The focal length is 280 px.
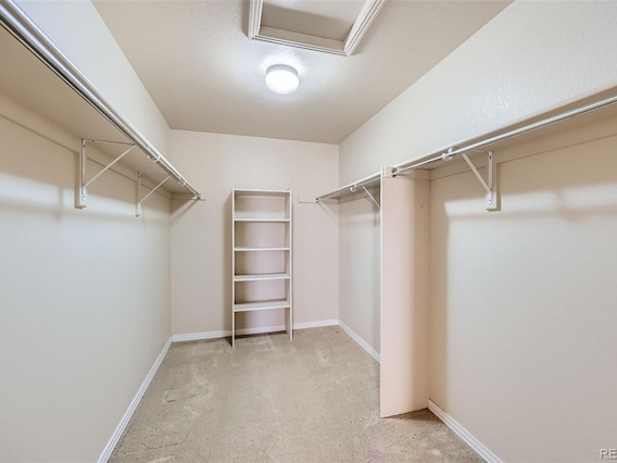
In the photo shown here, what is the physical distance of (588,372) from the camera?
107cm

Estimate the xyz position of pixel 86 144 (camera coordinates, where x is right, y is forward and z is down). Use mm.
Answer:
(-1113, 1456, -441)

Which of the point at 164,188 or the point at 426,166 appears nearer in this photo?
the point at 426,166

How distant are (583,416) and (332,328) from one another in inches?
106

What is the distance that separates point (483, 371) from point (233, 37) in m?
2.46

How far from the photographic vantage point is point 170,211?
326 cm

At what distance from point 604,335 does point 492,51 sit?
58.0 inches

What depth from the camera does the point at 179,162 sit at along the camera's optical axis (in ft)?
10.9

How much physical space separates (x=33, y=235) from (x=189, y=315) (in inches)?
96.4

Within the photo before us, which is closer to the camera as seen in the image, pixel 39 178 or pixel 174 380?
pixel 39 178

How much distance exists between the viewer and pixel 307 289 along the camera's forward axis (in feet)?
12.1

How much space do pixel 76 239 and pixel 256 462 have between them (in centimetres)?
153

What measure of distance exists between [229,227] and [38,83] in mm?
2582

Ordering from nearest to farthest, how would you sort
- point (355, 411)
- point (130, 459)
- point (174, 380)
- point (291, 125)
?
1. point (130, 459)
2. point (355, 411)
3. point (174, 380)
4. point (291, 125)

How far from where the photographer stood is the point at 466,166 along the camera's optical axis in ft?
5.38

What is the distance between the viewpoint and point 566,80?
1131 mm

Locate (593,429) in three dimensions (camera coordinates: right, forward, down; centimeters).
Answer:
(115, 105, 80)

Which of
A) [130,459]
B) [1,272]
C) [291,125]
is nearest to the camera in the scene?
[1,272]

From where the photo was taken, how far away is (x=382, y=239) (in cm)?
190

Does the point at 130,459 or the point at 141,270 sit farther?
the point at 141,270

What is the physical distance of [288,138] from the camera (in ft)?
11.7

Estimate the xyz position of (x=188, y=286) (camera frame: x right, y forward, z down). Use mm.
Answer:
(-1407, 3351, 650)

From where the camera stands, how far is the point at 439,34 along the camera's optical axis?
1592 mm
